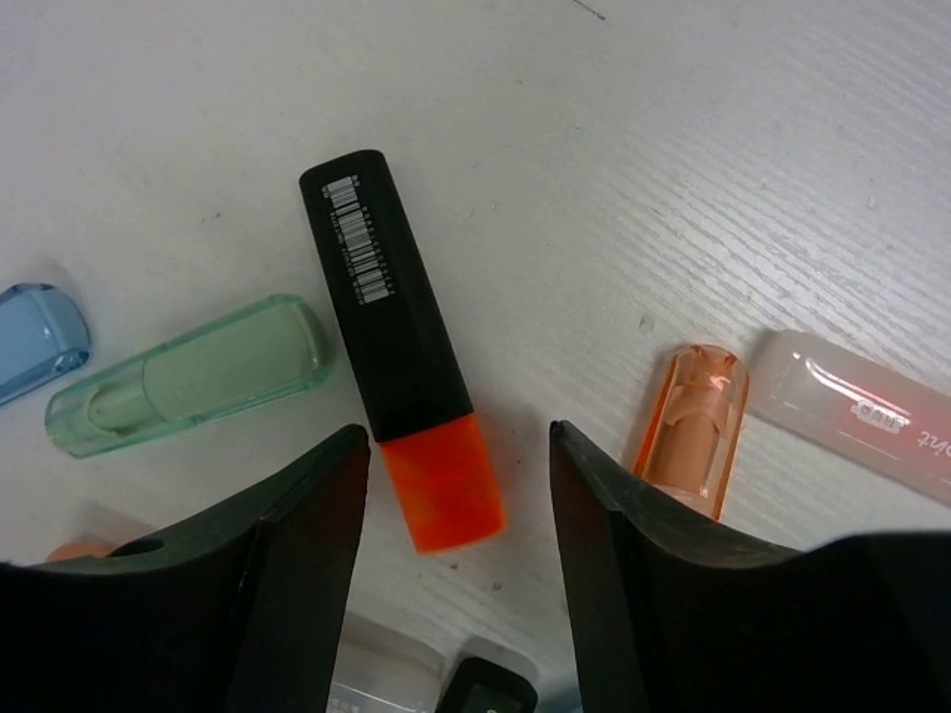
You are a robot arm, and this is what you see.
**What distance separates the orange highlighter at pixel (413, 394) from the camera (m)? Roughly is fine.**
0.15 m.

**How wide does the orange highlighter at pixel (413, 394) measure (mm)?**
26 mm.

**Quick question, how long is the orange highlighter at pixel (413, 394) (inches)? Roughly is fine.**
4 in.

